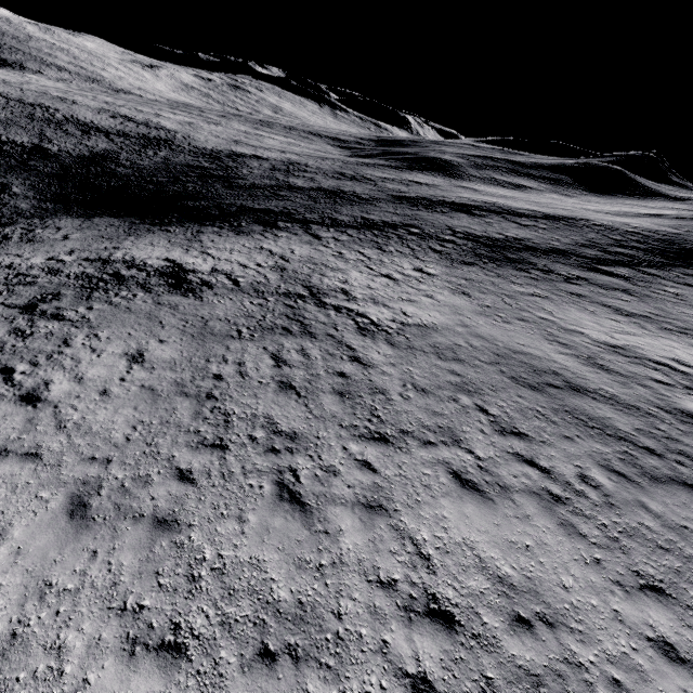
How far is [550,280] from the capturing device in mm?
23969

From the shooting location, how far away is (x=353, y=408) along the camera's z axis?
10414 mm

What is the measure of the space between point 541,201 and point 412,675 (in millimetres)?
64164

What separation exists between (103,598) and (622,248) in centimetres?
4157

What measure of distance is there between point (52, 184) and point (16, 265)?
3143 centimetres

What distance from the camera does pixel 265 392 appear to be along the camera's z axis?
10.8 metres

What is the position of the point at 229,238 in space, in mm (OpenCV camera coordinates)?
(-10071, -9236, 29703)

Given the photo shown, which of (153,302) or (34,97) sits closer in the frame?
(153,302)

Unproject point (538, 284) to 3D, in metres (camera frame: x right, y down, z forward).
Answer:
(12.93, -4.19, 23.31)

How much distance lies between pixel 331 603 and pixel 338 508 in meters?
1.82

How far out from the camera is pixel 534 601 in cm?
603

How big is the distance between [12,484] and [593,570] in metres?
11.9

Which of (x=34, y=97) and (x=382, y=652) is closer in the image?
(x=382, y=652)

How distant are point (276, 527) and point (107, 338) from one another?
10982 millimetres

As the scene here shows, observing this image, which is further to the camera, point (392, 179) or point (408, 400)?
point (392, 179)

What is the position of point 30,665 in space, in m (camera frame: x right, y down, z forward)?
(-4.33, 4.38, 4.76)

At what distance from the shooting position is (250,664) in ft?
16.3

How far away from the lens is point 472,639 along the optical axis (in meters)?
5.46

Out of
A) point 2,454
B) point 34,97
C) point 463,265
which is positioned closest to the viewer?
point 2,454

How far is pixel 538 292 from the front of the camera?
71.9 feet

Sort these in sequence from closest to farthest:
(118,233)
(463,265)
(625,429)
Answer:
(625,429)
(463,265)
(118,233)

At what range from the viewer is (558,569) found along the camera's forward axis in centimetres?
658

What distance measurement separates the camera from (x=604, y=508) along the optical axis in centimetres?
793
